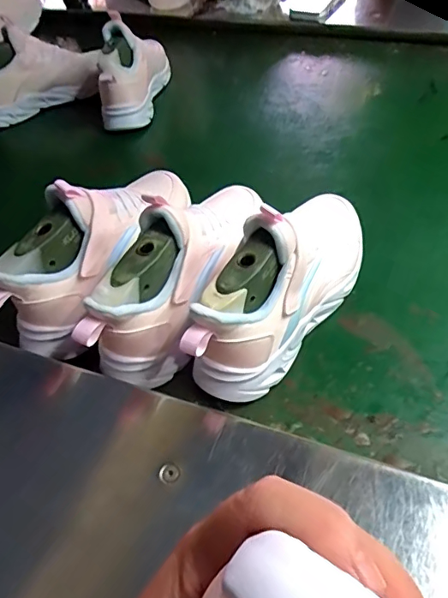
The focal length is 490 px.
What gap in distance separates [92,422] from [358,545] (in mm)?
1019

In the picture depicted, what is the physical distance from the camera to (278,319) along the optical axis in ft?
1.346

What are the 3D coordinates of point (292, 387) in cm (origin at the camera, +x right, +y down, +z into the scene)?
(6.3, 8.0, 44.5)

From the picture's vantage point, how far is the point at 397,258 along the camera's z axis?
1.695ft

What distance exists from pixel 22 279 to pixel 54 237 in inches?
1.82

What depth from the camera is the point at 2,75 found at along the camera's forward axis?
74.7 centimetres

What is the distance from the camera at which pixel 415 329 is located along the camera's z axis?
46.3 centimetres

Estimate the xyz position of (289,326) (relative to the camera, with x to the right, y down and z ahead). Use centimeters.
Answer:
(5.7, 2.4, 42.4)

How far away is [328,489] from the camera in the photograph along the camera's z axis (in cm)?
35.3

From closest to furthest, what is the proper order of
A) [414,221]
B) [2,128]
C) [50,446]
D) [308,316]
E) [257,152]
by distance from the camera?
[308,316], [414,221], [257,152], [2,128], [50,446]

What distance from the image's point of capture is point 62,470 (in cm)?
106.9

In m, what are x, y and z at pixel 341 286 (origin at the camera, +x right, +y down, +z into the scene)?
(0.118, -0.013, 0.480)

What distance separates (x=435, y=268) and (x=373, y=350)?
125mm

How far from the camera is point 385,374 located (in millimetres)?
437

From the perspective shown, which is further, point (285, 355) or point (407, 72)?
point (407, 72)

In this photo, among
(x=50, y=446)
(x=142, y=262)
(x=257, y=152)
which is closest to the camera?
(x=142, y=262)

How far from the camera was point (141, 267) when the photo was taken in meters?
0.401

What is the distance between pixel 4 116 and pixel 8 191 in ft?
0.545

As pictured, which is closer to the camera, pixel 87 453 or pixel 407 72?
pixel 407 72

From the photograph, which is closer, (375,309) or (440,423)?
(440,423)

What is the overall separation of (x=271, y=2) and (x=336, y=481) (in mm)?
874

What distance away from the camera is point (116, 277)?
0.389 m

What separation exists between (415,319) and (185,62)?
0.692 metres
